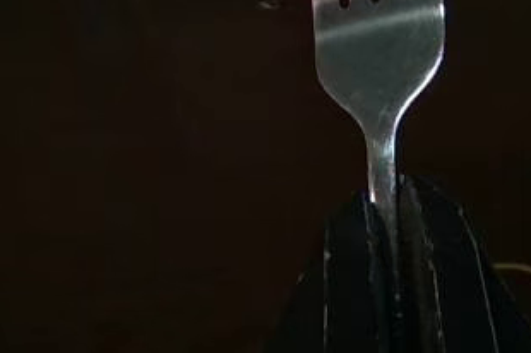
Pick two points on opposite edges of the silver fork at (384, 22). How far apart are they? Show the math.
True span ≈ 2.2 cm
Endpoints: (313, 27), (443, 18)
Span in pixels = √((443 - 313)² + (27 - 18)²) = 130 px
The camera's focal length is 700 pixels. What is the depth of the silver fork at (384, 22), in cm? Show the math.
Depth = focal length × true span / span in pixels = 700 × 2.2 / 130 = 11.8 cm
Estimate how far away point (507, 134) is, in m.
0.325
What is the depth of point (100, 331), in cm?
25.2
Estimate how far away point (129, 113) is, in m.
0.368
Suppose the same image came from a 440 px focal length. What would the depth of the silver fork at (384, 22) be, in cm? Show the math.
Depth = focal length × true span / span in pixels = 440 × 2.2 / 130 = 7.4 cm
